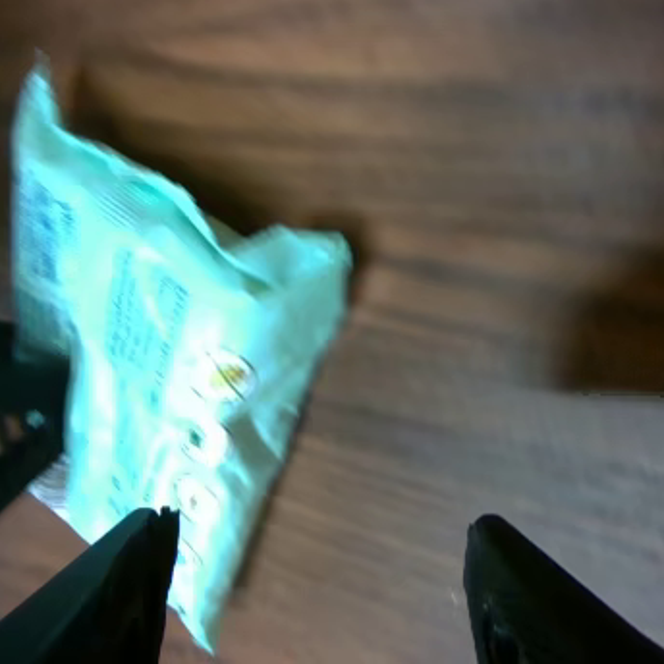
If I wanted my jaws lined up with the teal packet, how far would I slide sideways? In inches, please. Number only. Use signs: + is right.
-1.0
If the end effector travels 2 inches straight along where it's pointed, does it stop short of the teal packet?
Nope
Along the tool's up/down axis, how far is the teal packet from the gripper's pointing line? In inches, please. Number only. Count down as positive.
-0.9
